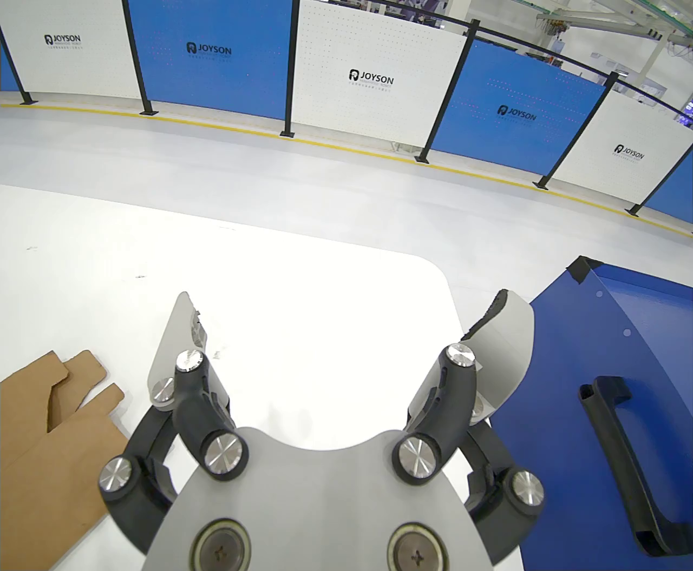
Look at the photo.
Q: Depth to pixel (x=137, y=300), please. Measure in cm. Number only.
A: 30.4
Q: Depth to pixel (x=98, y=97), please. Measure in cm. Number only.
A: 247.0
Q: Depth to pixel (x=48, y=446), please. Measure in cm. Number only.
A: 19.2
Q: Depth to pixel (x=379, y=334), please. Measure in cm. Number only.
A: 31.9
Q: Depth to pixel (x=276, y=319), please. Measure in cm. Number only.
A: 31.3
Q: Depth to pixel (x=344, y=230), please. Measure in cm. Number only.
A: 160.5
